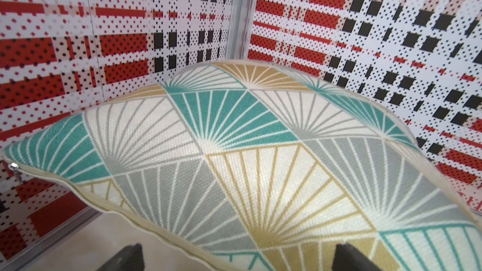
how far ahead along the gripper direction is the fan-patterned pillow at pixel (258,164)
In m, please. Round it. Number only. 0.07
From the wrist camera view, is the fan-patterned pillow at pixel (258,164) on the gripper's left side? No
